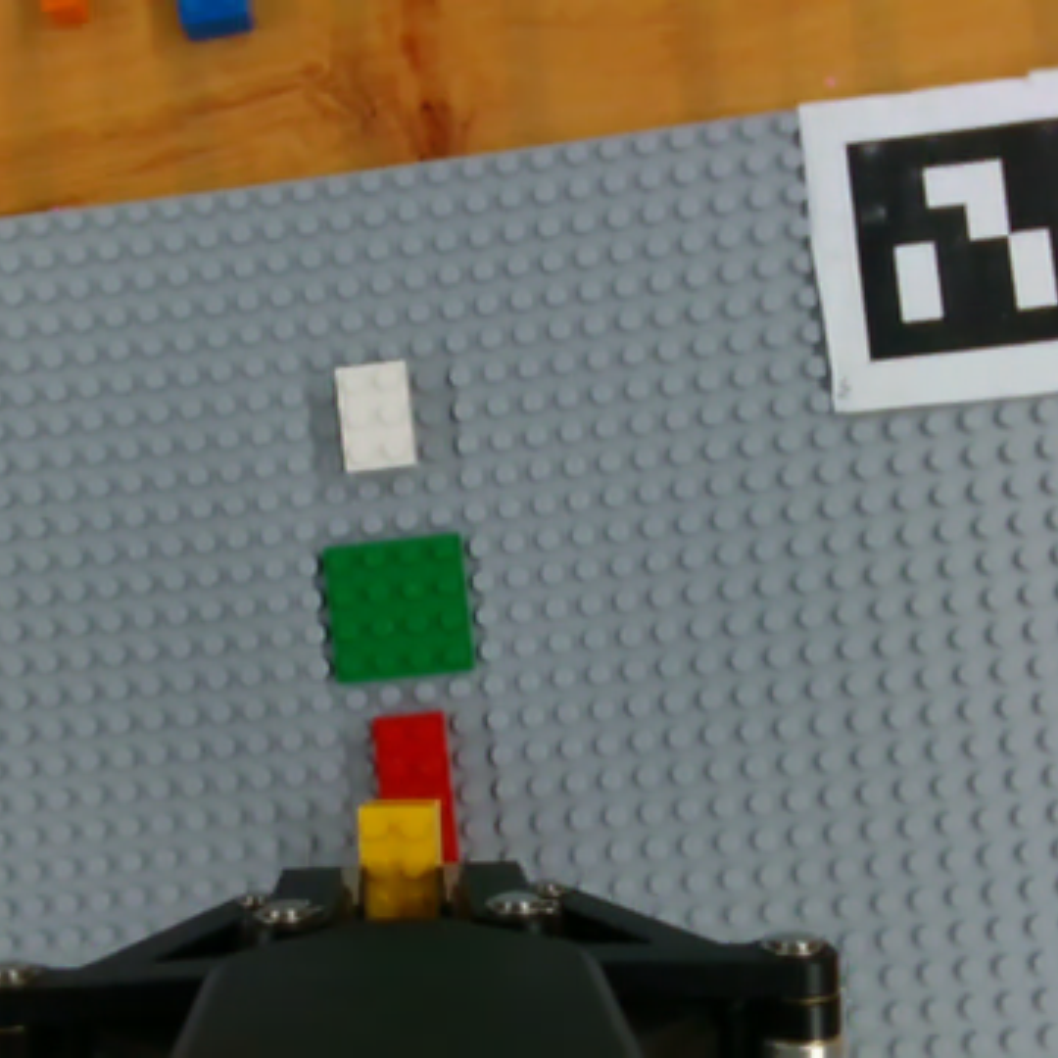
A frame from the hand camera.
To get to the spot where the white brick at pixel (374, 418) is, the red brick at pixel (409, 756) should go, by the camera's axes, 0.8 cm left, 7.5 cm up and 0.5 cm forward.
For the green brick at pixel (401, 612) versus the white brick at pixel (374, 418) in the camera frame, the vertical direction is down.
